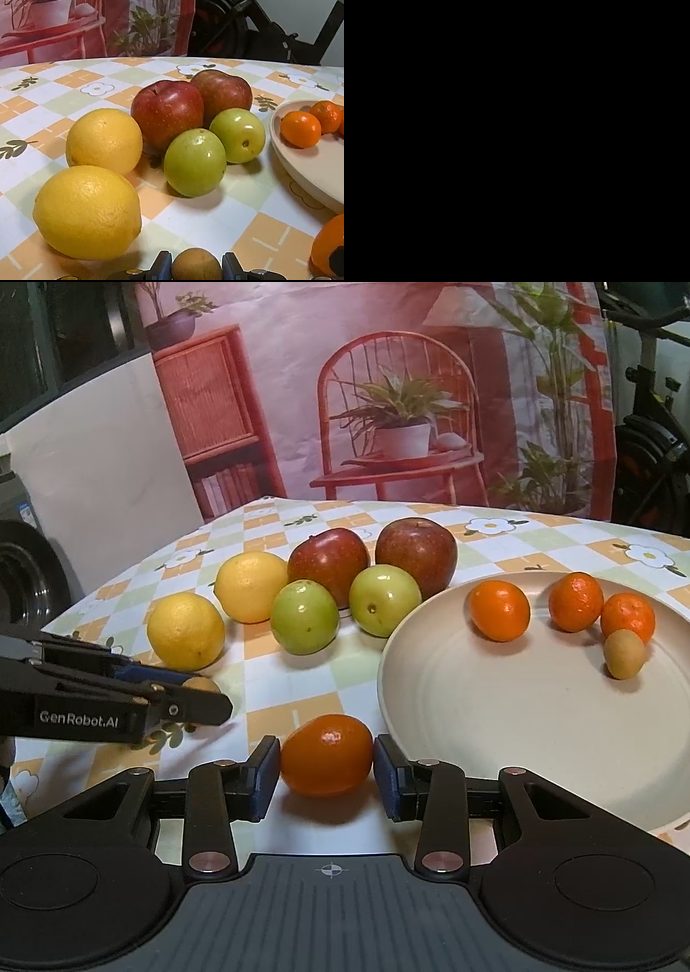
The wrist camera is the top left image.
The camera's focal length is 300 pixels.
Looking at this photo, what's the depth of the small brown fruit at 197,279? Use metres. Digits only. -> 0.136
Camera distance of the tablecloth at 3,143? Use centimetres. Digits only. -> 26.9
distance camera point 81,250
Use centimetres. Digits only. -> 14.3
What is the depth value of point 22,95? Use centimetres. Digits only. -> 36.0
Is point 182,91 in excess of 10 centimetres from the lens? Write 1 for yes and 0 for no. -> 1
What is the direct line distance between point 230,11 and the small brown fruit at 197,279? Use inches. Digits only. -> 52.6
